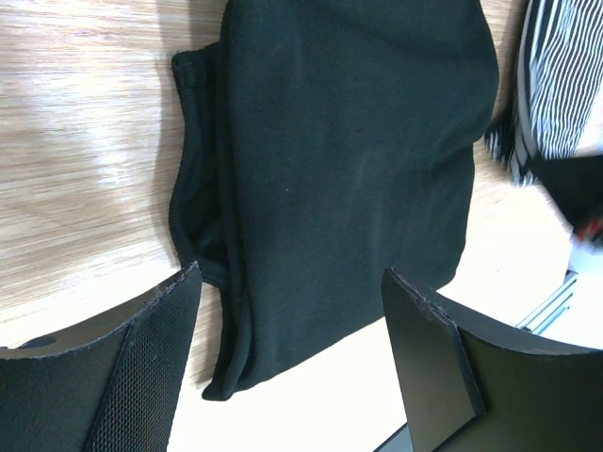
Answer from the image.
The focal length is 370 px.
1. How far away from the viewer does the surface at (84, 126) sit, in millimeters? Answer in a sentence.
The camera sees the surface at (84, 126) at a depth of 145 mm.
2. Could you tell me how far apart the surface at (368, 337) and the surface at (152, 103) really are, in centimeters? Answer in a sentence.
A straight line from the surface at (368, 337) to the surface at (152, 103) would be 24 cm long.
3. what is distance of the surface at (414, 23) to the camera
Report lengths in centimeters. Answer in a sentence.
In this image, the depth of the surface at (414, 23) is roughly 21 cm.
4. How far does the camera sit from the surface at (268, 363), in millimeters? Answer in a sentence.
Looking through the camera, the surface at (268, 363) is about 205 mm away.
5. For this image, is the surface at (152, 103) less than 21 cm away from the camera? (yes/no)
yes
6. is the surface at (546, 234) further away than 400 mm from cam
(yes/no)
yes
